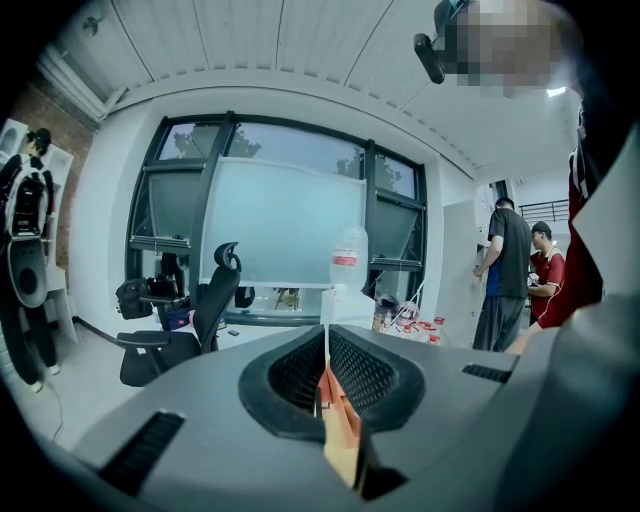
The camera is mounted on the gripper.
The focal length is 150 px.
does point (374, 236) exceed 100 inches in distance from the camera No.
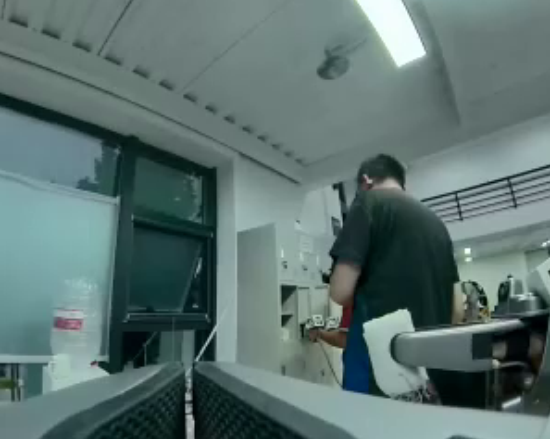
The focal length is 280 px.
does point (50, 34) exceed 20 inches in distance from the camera Yes.
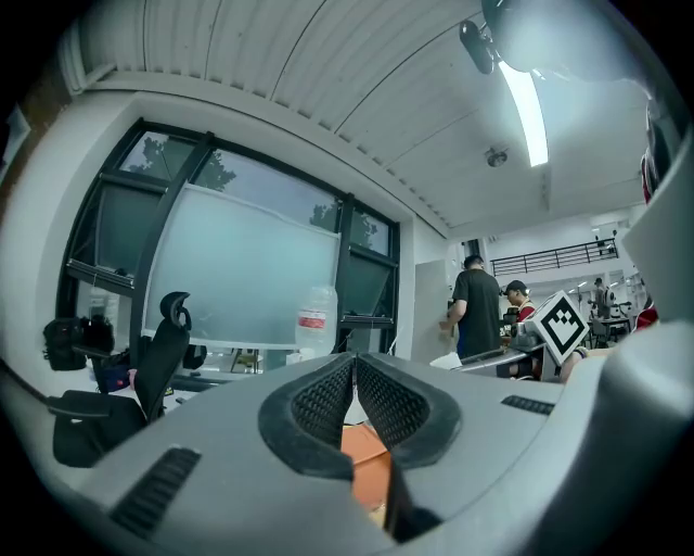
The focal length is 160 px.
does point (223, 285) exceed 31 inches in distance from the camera Yes.
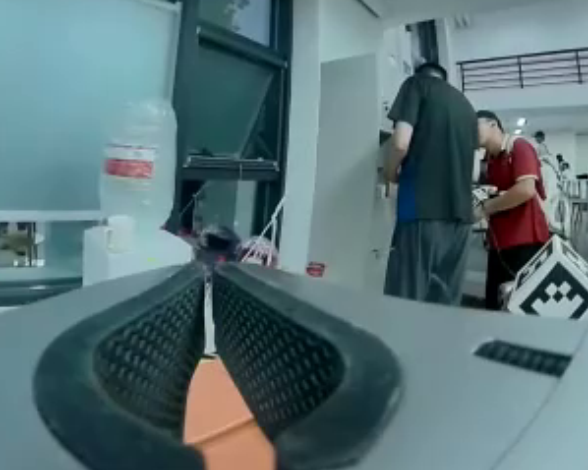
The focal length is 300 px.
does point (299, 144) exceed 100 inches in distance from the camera No.
